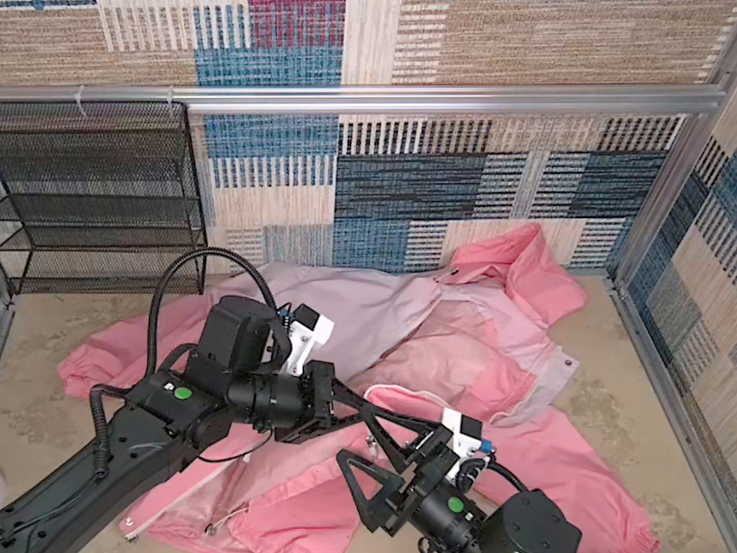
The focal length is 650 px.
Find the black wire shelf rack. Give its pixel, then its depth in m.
(71, 194), 1.119 m
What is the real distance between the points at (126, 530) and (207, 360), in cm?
38.7
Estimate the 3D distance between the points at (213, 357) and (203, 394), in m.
0.040
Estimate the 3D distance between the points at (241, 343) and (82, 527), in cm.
21.5
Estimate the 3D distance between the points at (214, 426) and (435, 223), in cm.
74.3
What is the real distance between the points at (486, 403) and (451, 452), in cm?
41.3
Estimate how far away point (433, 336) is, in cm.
106.4
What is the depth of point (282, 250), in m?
1.218
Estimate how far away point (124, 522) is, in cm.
88.0
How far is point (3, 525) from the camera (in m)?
0.461
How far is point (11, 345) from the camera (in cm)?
114.3
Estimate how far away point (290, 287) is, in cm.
113.9
